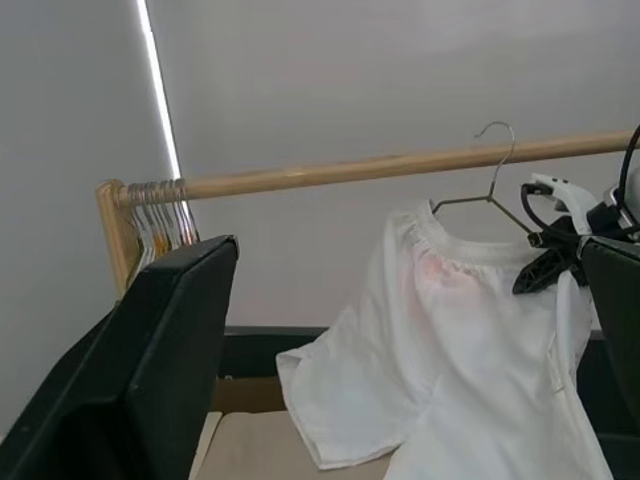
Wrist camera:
How far from the camera would you say the wooden rail seen at [440, 159] is? Answer: around 0.733 meters
i need the depth for the spot at [520, 352] Answer: around 0.538 meters
Depth difference? the spot at [166, 210] vs. the spot at [477, 260]. Answer: around 0.140 meters
is the spot at [5, 450] nearer to camera compared to the spot at [585, 215]
(Y/N) Answer: Y
